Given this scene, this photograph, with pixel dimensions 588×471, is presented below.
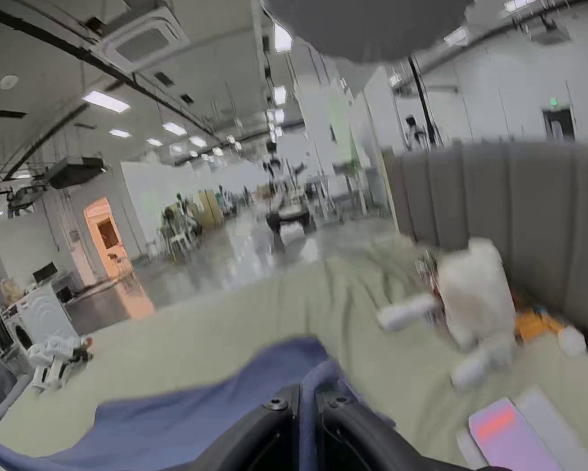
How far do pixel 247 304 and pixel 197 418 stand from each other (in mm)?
485

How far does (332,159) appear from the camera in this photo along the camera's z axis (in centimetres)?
589.7

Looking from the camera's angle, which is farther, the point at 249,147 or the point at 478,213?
the point at 249,147

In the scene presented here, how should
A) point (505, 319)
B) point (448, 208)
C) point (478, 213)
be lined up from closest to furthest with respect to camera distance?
point (505, 319) < point (478, 213) < point (448, 208)

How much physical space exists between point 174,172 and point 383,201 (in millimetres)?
6359

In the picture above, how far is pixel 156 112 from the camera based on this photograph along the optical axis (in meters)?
6.88

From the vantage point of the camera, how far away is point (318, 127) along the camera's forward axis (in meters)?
5.87

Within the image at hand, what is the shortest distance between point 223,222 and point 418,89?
7.17 meters

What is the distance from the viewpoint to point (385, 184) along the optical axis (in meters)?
1.08

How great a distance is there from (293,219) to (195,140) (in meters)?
5.21

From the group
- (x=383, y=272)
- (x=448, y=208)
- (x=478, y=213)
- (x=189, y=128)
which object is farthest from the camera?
(x=189, y=128)

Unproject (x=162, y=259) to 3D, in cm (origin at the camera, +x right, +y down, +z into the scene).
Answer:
(-338.7, 53.0, 606.3)

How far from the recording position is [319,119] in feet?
19.10

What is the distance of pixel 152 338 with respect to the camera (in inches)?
31.73

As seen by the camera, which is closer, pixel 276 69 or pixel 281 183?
pixel 281 183

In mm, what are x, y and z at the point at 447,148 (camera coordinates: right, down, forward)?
(420, -260, 614)

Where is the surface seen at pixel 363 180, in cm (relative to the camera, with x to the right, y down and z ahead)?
(115.1, -95.9, 419.9)

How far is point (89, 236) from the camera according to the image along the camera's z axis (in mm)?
6397

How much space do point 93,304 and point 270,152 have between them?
4.70 m

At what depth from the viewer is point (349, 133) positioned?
144.53 inches

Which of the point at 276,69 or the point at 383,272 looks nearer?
the point at 383,272

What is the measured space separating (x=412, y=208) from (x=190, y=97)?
8796 millimetres

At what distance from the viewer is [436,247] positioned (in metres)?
0.79
